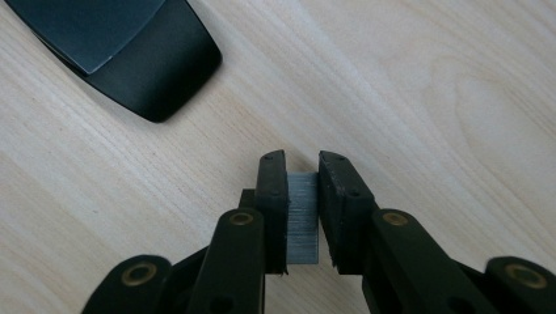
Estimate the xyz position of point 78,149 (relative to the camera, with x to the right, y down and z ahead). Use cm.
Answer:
(-8.2, -0.3, 11.6)

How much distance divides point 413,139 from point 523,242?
0.064m

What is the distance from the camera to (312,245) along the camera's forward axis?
0.307 ft

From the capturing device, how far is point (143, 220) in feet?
0.382

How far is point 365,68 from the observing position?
0.388 feet

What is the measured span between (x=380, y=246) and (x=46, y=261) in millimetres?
131

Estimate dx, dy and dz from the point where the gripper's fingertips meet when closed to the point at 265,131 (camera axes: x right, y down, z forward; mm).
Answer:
(-14, -17, 5)

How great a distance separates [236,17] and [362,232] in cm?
9.7

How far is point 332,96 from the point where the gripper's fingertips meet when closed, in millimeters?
35

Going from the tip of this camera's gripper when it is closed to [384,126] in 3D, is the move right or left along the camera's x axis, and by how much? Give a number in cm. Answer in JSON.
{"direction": "right", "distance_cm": 3.6}

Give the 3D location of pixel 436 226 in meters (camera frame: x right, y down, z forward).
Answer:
(0.066, 0.029, 0.118)

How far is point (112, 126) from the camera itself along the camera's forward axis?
0.117m

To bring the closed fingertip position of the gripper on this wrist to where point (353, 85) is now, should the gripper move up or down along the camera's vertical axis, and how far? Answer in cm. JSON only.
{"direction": "up", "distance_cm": 3.6}

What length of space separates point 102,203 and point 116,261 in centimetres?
2.4

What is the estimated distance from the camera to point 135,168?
0.382 feet

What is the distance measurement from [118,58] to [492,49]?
14.9 cm

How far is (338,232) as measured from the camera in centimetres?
7.4

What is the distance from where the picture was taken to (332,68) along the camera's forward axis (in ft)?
0.388

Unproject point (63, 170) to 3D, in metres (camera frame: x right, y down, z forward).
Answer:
(-0.088, 0.006, 0.116)

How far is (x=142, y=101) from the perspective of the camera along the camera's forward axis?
10.6 cm

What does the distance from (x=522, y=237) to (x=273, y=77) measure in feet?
0.406

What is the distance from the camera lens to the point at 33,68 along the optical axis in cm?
11.6
